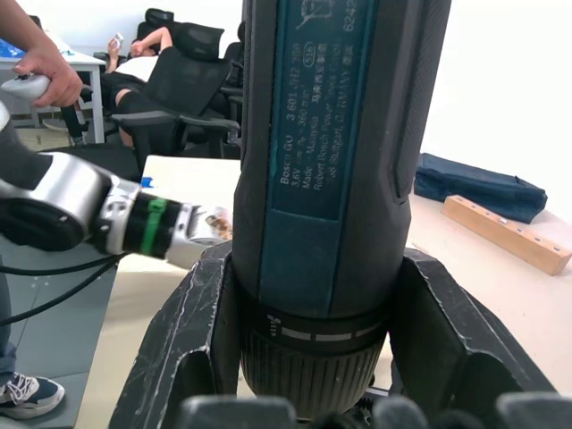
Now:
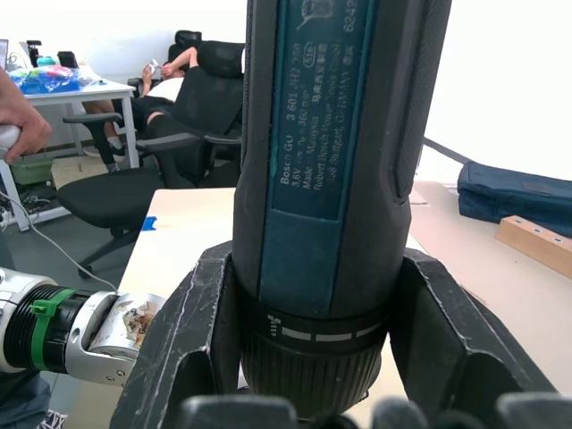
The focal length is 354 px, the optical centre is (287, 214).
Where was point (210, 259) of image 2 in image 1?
on the gripper
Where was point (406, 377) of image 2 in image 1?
on the gripper
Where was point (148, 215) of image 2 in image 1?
[144, 177]
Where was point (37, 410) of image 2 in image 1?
[4, 370]
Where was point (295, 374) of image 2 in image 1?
on the gripper
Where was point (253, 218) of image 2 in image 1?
on the gripper
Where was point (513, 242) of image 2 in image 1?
[455, 216]
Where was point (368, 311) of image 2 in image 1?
on the gripper
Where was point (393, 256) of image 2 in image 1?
on the gripper
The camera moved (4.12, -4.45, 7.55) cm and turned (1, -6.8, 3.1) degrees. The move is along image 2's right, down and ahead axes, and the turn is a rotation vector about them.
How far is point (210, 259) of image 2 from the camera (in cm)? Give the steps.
Match in image 1: it moves with the camera, so can't triangulate
Depth ≈ 7.7 cm
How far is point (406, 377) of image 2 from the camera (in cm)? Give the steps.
Match in image 1: it moves with the camera, so can't triangulate
Depth ≈ 7.5 cm
